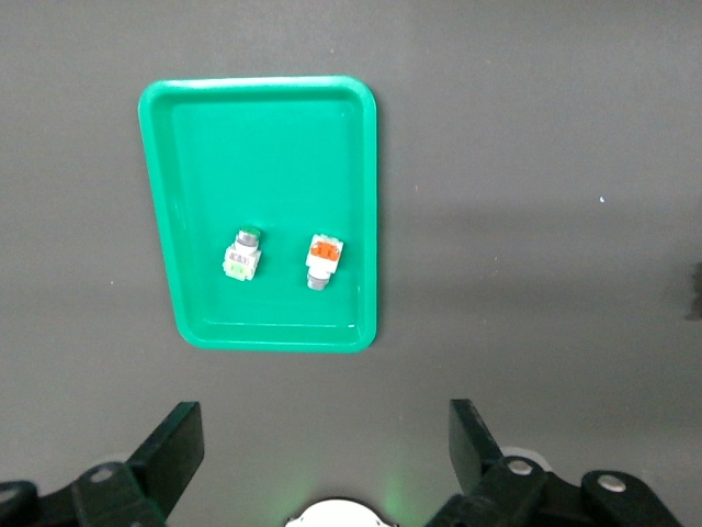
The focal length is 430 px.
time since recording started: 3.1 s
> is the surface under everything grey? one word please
yes
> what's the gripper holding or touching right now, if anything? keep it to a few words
nothing, it's empty
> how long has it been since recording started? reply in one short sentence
it's been 3.1 seconds since recording started.
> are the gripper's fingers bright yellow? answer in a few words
no, they're black
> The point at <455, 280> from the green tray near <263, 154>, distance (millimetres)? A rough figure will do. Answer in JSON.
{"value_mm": 282}
